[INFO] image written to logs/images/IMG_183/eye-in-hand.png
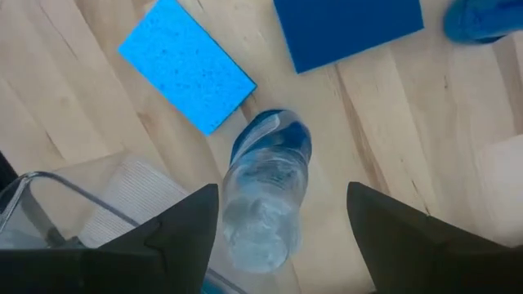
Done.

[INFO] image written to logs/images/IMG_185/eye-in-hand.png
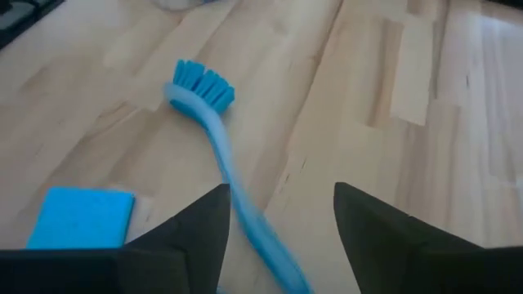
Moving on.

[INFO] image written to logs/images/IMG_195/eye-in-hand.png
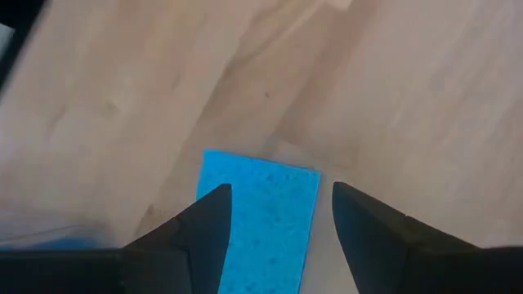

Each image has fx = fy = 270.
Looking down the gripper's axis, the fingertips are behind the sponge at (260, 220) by 1.9 cm.
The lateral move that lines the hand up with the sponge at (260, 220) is 1.0 cm left.
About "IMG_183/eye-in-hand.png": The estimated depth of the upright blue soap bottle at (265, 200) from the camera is 10.1 cm.
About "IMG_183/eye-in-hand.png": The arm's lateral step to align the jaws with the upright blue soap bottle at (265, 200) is 0.8 cm left.
